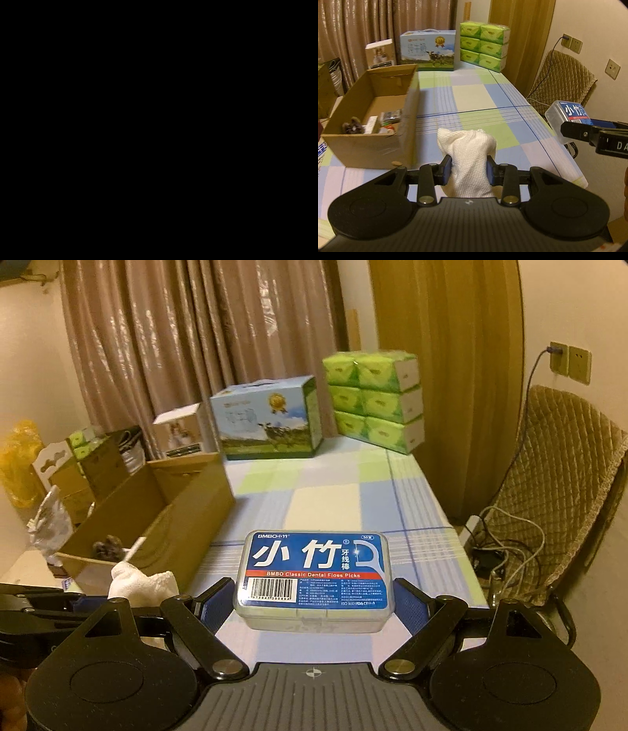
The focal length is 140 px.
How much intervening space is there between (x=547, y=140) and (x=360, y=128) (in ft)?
1.87

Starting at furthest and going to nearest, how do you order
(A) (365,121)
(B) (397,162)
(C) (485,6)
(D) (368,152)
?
1. (C) (485,6)
2. (A) (365,121)
3. (B) (397,162)
4. (D) (368,152)

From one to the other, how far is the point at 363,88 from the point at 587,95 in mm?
1124

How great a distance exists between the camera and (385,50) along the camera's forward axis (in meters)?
0.53

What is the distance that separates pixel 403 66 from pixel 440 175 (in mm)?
477

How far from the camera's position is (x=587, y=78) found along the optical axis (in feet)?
1.92

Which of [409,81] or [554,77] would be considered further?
[554,77]

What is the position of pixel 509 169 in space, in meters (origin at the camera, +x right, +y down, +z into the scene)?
(0.027, 0.032, 0.093)

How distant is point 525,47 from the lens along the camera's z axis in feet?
2.85

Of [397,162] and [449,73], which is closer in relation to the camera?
[397,162]

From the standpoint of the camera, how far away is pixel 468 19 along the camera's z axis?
0.92 meters

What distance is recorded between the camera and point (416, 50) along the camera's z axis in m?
0.61

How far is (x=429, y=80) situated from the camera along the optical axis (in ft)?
2.08

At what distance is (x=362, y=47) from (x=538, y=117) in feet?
5.82

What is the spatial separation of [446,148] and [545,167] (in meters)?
0.33

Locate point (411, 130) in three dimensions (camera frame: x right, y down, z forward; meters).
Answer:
(-0.149, 0.017, 0.355)

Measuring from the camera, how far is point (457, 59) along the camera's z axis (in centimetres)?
85.0

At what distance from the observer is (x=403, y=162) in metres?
0.29

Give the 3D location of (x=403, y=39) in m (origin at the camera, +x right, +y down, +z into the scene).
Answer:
(-0.314, -0.408, 0.562)

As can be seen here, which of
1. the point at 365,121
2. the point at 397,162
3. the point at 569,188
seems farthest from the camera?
the point at 365,121

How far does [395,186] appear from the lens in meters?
0.07

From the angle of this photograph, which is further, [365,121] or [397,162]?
[365,121]

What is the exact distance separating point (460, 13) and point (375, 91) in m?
1.13
